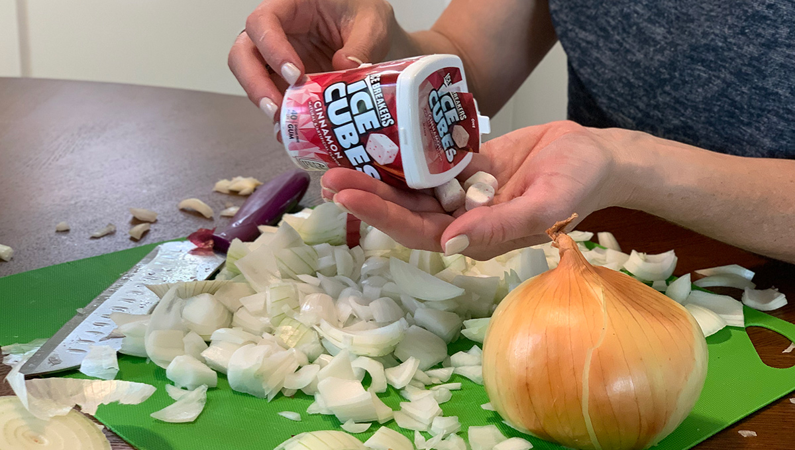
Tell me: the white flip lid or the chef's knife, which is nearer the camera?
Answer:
The white flip lid
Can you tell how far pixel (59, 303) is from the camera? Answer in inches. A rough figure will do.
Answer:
Roughly 20in
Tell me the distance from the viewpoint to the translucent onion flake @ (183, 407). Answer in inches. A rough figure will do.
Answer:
Roughly 17in
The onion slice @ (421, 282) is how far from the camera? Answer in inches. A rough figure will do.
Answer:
Roughly 19in
